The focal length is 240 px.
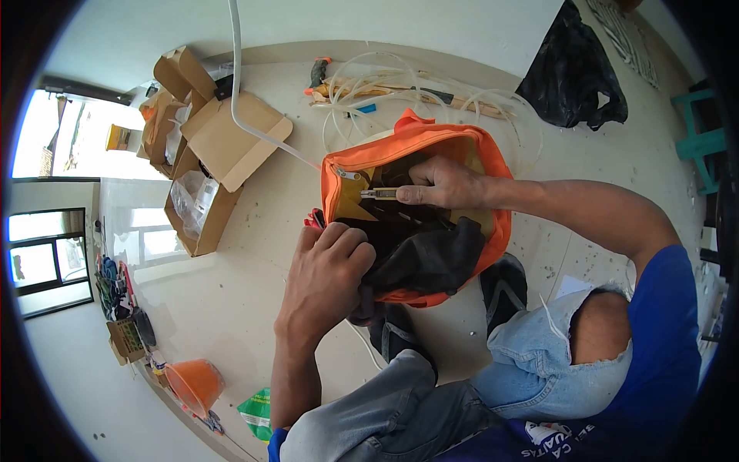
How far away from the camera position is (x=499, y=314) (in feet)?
1.409

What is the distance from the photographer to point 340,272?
0.225 meters

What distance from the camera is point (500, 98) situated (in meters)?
0.447

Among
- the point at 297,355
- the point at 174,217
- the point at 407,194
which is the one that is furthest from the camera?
the point at 174,217

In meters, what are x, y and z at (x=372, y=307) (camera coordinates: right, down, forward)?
(-0.002, 0.103, 0.278)

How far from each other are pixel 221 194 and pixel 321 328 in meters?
0.494

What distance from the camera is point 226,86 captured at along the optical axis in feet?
1.821

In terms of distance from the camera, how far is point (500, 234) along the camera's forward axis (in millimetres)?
305

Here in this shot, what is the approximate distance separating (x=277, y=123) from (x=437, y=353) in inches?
28.43

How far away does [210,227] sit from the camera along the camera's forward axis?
0.559 m

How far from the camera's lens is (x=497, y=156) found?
293 mm

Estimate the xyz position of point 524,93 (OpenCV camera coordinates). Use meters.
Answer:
(0.344, -0.294, 0.399)

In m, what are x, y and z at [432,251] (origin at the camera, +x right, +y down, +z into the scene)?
(0.061, 0.029, 0.240)

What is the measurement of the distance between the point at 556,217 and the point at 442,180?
0.151m

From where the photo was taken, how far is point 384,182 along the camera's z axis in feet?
1.599

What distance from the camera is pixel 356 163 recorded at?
28.2 cm

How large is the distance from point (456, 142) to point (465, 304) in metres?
0.354

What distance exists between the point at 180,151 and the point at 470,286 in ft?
3.100

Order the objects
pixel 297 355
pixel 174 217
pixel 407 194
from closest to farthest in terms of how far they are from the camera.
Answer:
pixel 297 355 < pixel 407 194 < pixel 174 217

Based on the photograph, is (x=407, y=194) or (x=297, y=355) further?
(x=407, y=194)

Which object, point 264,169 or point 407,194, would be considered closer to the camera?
point 407,194

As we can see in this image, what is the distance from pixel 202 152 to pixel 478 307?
2.763 ft

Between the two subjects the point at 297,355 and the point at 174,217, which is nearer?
the point at 297,355
